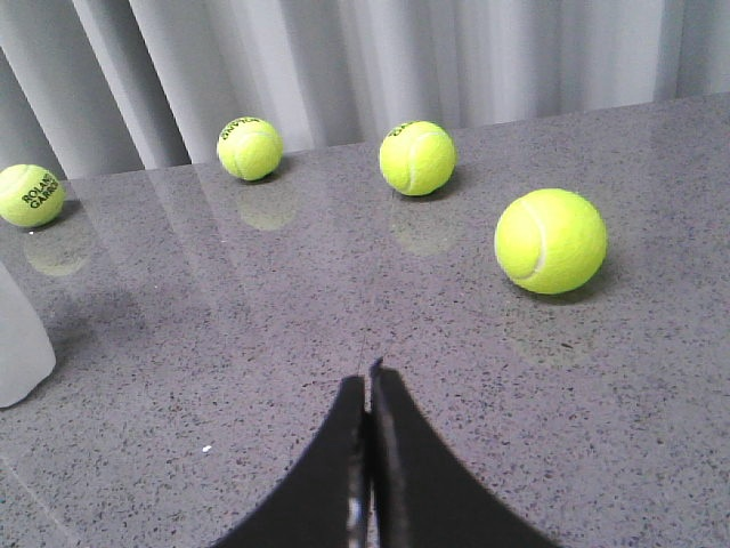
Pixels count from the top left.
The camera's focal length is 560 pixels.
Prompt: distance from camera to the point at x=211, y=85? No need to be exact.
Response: 26 inches

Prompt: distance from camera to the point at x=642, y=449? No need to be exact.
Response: 10 inches

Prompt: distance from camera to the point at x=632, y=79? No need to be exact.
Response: 24 inches

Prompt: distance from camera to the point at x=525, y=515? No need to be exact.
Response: 10 inches

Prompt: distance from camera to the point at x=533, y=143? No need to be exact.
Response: 22 inches

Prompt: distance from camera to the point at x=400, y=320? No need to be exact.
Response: 15 inches

